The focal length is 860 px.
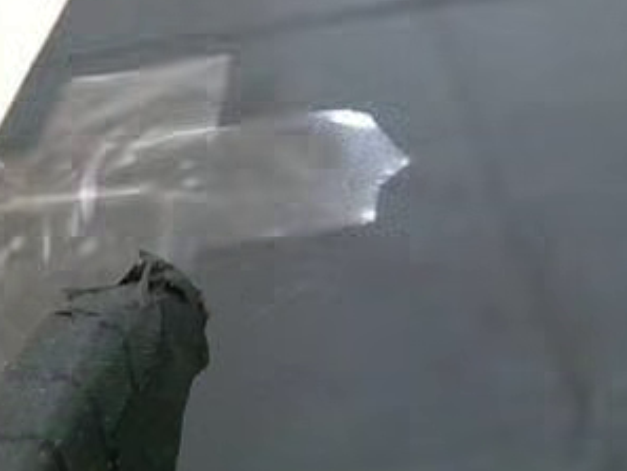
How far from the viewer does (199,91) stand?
1.105 feet

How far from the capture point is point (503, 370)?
21.3 centimetres

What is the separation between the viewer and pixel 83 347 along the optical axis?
0.263 ft

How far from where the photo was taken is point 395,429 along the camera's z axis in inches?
8.13

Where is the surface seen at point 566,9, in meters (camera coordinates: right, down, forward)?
(0.102, -0.091, 0.332)

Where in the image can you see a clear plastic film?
[159,174]

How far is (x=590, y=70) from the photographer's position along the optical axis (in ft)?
0.985

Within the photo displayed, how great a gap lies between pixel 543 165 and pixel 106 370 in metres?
0.214

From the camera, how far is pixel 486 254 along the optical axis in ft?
0.804

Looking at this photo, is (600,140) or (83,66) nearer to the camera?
(600,140)

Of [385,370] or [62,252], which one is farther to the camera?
[62,252]

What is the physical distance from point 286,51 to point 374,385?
0.174m

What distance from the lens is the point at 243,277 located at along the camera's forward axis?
0.258m

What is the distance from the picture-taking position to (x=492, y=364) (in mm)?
215

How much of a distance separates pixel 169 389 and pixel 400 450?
121 millimetres

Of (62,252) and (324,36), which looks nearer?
(62,252)

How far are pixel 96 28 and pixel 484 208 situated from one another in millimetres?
214

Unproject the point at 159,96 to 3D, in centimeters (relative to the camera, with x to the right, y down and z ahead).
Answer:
(-5.9, -5.4, 33.8)
